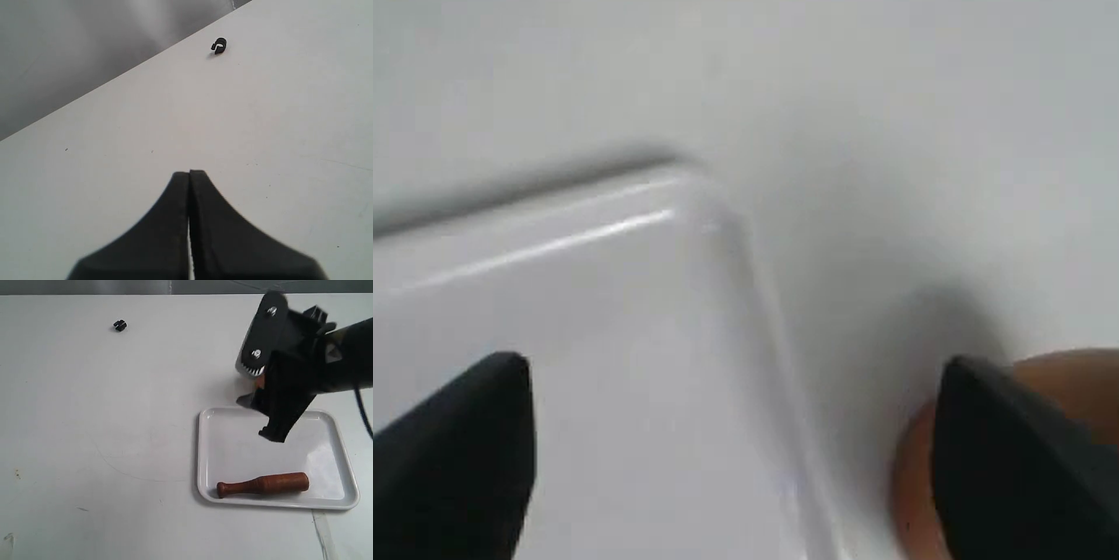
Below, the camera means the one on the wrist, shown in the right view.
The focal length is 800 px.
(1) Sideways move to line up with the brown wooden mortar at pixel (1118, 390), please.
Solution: right by 11.5 cm
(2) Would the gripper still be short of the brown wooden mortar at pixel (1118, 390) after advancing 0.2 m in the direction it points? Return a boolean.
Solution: false
